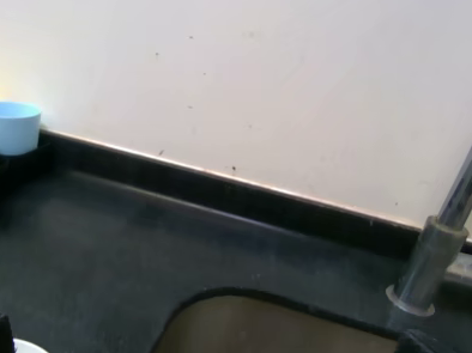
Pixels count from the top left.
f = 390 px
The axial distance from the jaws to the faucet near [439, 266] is 226 millimeters.
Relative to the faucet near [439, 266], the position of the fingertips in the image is lower.
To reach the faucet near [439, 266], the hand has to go right.
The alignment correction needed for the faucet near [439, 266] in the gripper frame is 218 millimeters to the right and 150 millimeters down.
